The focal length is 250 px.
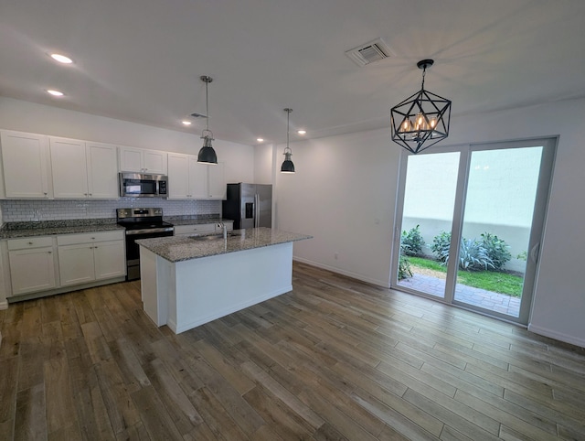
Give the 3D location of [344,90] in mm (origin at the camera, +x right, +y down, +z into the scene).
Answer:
(574, -1448, 2754)

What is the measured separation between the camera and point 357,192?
15.4ft

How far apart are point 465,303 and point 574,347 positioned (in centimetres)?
109

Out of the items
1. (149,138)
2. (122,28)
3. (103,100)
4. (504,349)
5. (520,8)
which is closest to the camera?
(520,8)

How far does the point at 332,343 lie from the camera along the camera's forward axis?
2727 millimetres

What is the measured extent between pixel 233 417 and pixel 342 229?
145 inches

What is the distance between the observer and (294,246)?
19.5 ft

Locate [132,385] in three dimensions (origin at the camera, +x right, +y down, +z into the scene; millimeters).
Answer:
(-1320, 1365, 2051)

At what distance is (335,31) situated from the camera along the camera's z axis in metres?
1.76

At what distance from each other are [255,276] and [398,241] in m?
2.49

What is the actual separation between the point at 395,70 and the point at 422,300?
129 inches

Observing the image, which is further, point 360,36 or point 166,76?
point 166,76

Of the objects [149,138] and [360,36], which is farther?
[149,138]

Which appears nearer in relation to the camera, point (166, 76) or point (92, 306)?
point (166, 76)

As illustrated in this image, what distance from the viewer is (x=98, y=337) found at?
8.75 feet

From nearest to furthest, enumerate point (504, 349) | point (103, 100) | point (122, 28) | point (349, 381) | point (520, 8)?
point (520, 8) → point (122, 28) → point (349, 381) → point (504, 349) → point (103, 100)

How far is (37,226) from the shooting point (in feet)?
12.4

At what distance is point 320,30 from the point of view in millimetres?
1759

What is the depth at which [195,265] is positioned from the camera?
9.45ft

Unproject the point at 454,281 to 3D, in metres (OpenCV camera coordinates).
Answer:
(2.45, 0.92, 3.74)

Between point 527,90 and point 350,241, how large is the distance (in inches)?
124

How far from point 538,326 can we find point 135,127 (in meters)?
6.79

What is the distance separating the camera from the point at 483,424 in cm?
181
